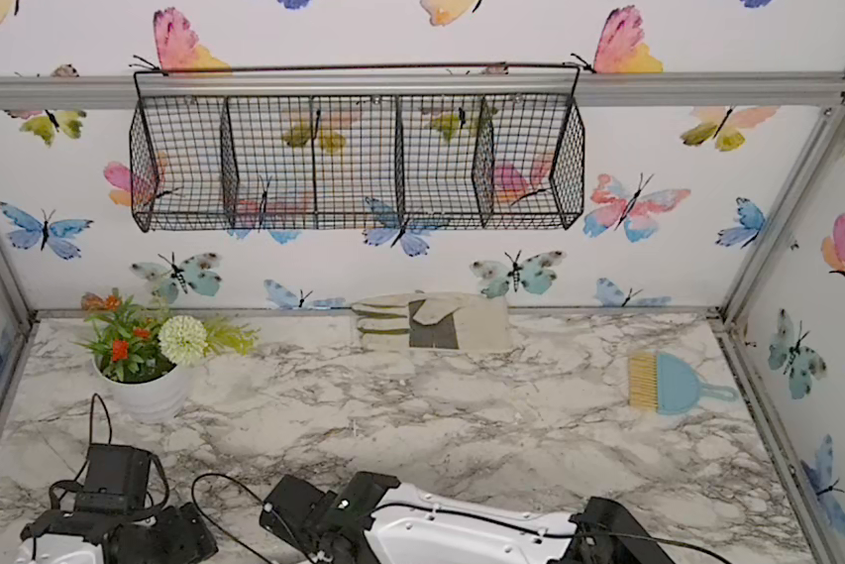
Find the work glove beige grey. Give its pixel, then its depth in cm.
(465, 321), 122.5 cm
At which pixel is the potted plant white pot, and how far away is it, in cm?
(163, 394), 104.7 cm
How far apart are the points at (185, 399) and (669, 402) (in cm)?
72.1
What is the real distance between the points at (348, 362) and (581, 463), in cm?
38.0
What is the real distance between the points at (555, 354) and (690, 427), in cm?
22.5
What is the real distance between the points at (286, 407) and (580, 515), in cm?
62.5
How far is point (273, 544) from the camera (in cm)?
97.1
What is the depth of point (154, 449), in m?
1.07
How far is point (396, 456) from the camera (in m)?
1.06
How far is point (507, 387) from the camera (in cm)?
114.1
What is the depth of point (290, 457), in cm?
105.9
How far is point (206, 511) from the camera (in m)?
1.00
